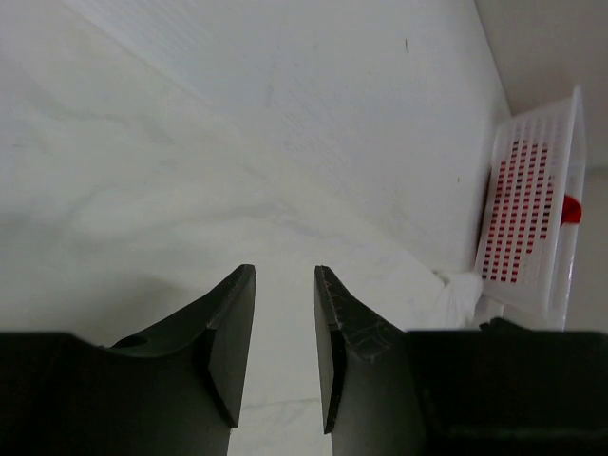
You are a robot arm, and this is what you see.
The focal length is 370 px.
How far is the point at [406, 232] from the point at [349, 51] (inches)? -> roughly 7.2 inches
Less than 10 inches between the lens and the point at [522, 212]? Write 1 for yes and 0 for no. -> 0
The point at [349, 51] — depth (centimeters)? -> roughly 28.3 centimeters
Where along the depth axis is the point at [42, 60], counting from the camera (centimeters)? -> roughly 13.8 centimeters
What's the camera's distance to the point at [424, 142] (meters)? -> roughly 0.396 meters
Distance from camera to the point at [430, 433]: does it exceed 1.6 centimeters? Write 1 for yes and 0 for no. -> 1
